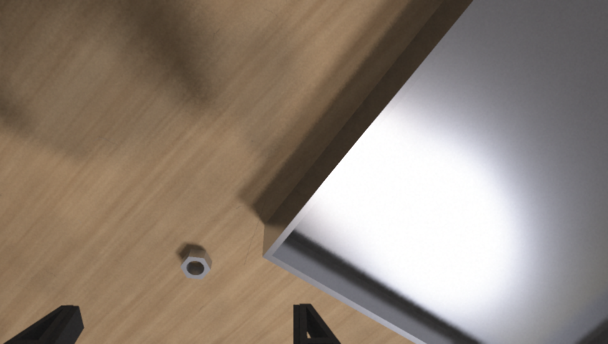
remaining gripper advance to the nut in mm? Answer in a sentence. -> Only counting the approach direction, the nut is forward of the fingertip plane by 69 millimetres.
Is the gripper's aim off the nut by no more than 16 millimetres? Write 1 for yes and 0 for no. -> 0
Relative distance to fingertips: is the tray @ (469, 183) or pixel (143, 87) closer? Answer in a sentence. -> Considering the tray and pixel (143, 87), the one nearest the gripper tips turns out to be pixel (143, 87).
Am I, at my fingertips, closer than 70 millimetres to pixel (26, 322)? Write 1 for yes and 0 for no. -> 0
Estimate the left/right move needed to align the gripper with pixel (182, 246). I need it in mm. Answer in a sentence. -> The sideways correction needed to align the end effector with pixel (182, 246) is 20 millimetres left.
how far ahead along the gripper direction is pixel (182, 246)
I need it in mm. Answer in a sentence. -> Only counting the approach direction, pixel (182, 246) is forward of the fingertip plane by 71 millimetres.
